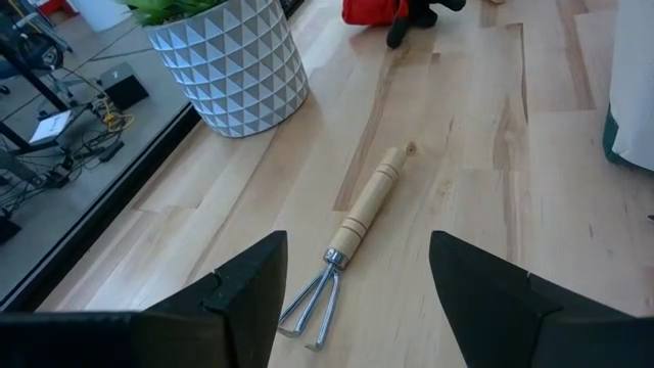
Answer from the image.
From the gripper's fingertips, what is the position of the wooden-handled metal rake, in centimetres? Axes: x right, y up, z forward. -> (0.4, -1.6, 10.3)
